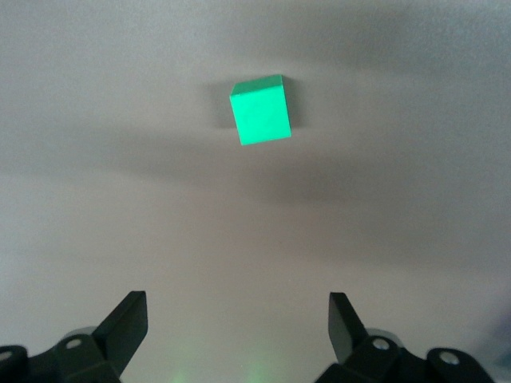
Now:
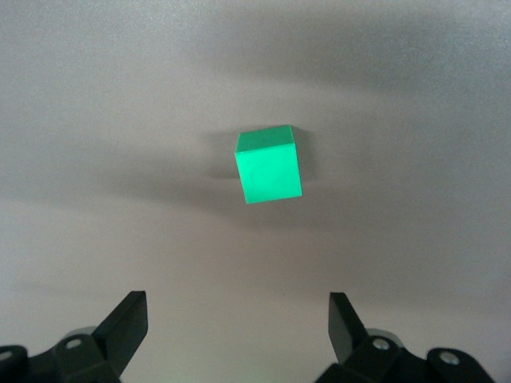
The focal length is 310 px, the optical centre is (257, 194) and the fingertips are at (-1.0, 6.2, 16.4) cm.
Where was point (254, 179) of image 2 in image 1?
[248, 121]
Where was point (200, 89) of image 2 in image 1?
[198, 41]
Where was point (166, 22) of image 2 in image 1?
out of view
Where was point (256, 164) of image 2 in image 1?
[249, 106]
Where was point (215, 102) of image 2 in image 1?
[212, 54]
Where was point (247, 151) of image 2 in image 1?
[240, 94]
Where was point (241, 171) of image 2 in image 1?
[236, 113]
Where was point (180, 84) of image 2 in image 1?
[180, 37]
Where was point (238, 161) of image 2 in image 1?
[233, 104]
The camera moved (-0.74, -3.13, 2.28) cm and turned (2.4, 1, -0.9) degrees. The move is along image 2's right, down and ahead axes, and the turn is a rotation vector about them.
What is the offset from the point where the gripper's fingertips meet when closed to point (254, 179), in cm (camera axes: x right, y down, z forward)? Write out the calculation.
In image 1: (248, 121)
Lens distortion: small
With the camera's turn undone = (248, 121) rotated by (-2.4, -1, 0.9) degrees = (244, 134)
Parallax in y = 134 - 179 = -45 px
Pixels from centre = 134 - 194 = -60 px
Depth = (focal length * move down - pixels from centre * move ahead) / parallax = (310 * (-3.13) - (-60) * 2.28) / (-45) = (-970.3 - (-136.8)) / (-45) = -833.5 / (-45) = 18.5 cm
Right of the camera = (x - centre x) * depth / focal length = (254 - 257) * 18.5 / 310 = -0.2 cm
Down from the camera = (y - centre y) * depth / focal length = (179 - 194) * 18.5 / 310 = -0.9 cm
Offset = (right, down, depth) - fingertips = (-0.2, -0.9, 18.5) - (-1.0, 6.2, 16.4) = (0.8, -7.1, 2.1) cm
Between the fingers? no
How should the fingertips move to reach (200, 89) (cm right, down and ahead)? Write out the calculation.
In image 1: (198, 41)
Lens distortion: small
With the camera's turn undone = (198, 41) rotated by (-2.4, -1, 0.9) degrees = (196, 55)
Parallax in y = 55 - 89 = -34 px
Pixels from centre = 55 - 194 = -139 px
Depth = (focal length * move down - pixels from centre * move ahead) / parallax = (310 * (-3.13) - (-139) * 2.28) / (-34) = (-970.3 - (-316.92)) / (-34) = -653.38 / (-34) = 19.2 cm
Right of the camera = (x - centre x) * depth / focal length = (200 - 257) * 19.2 / 310 = -3.5 cm
Down from the camera = (y - centre y) * depth / focal length = (89 - 194) * 19.2 / 310 = -6.5 cm
Offset = (right, down, depth) - fingertips = (-3.5, -6.5, 19.2) - (-1.0, 6.2, 16.4) = (-2.5, -12.7, 2.8) cm
Between the fingers? no
